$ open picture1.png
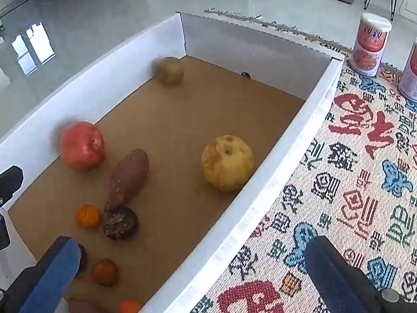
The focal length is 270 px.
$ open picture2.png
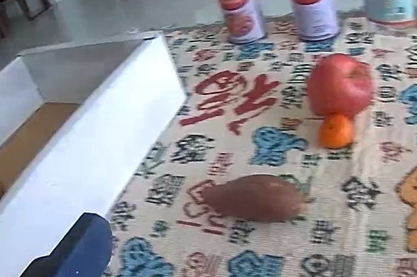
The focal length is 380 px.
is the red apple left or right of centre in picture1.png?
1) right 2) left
2)
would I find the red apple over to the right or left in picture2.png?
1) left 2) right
2)
